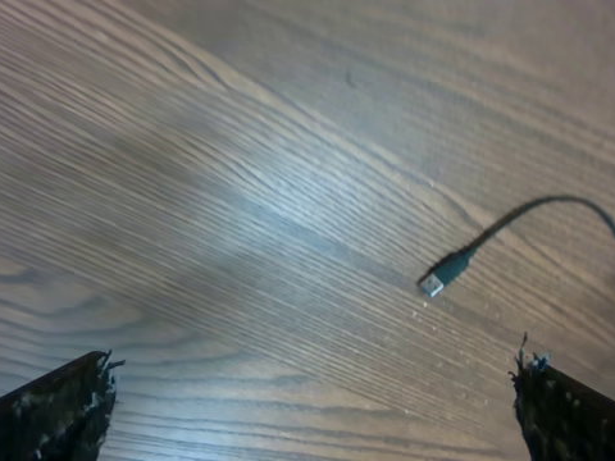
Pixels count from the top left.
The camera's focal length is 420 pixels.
> Can you tell if the spot at (149,51) is more than 500 mm away from the camera? Yes or no?
No.
> Need the closer of the spot at (18,195) and the spot at (365,124) to the camera.
spot at (18,195)
> Estimate the true distance between the spot at (19,373) and the spot at (387,206). Measure in mm. Digits only.
249
> Between the spot at (365,124) and the spot at (598,179), what's the distance, in mm? Digits only.
212
> What's the distance from my viewpoint to the spot at (387,206), in mm? Digits only.
293
> What is the direct line distance between the spot at (18,195) and the spot at (566,55), in mm? Digits only.
400
> Distance from camera to the spot at (566,55) minus distance to the spot at (19,373): what is it, in mm? Digits only.
81
> what is distance of the spot at (598,179) to the camera
Measure in mm. Digits only.
338
